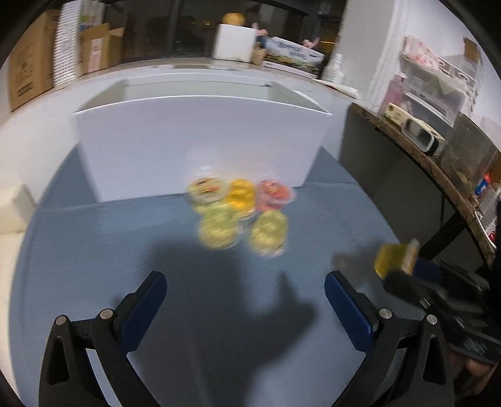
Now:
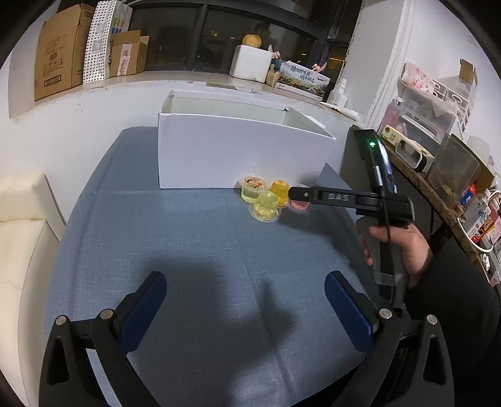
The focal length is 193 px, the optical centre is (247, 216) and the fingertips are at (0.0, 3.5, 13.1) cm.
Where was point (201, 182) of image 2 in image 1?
[145, 188]
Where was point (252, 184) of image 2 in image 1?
[204, 189]
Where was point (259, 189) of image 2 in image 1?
[210, 197]
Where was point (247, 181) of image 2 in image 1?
[199, 183]
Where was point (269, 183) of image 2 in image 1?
[228, 184]
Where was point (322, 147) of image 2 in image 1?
[313, 126]
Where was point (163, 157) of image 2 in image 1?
[92, 162]
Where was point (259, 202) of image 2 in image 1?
[208, 215]
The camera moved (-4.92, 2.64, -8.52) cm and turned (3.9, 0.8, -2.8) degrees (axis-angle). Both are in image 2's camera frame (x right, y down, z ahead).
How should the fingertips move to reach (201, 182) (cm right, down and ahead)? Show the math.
Same point in image 1: (145, 188)
Lens distortion: too large to triangulate
Depth by eye ≈ 28.8 cm
Right of the camera = (x - centre x) × depth / focal length = (201 - 247) × 28.8 / 193 = -6.9 cm
Down from the camera = (y - centre y) × depth / focal length = (182 - 216) × 28.8 / 193 = -5.1 cm
From the fingertips = (right, down, depth) - fingertips = (-6.9, -5.1, 28.8) - (0.0, 3.5, 13.1) = (-6.9, -8.6, 15.7) cm
Would the fingertips close on that exact spot? no
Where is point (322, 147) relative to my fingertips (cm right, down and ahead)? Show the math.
Same point in image 1: (313, 126)
Lens distortion: too large to triangulate
Depth by eye ≈ 29.4 cm
Right of the camera ≈ 12.7 cm
Down from the camera ≈ -11.6 cm
From the fingertips = (right, down, depth) - fingertips = (12.7, -11.6, 29.4) - (0.0, 3.5, 13.1) = (12.7, -15.1, 16.3) cm
Would the fingertips close on that exact spot? no
